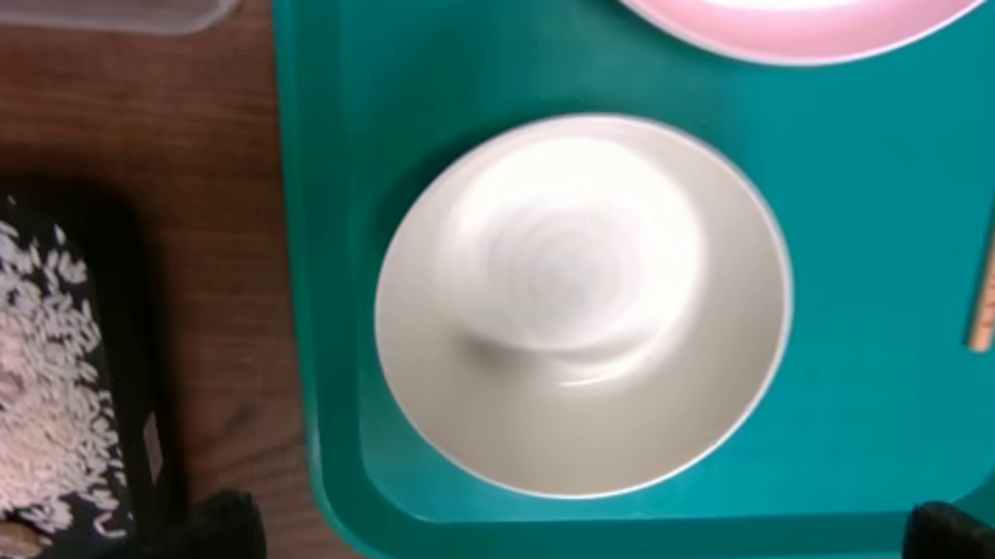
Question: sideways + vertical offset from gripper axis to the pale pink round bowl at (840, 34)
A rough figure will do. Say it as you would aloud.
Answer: right: eight centimetres, then up: five centimetres

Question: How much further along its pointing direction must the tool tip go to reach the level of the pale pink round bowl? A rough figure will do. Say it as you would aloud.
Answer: fifteen centimetres

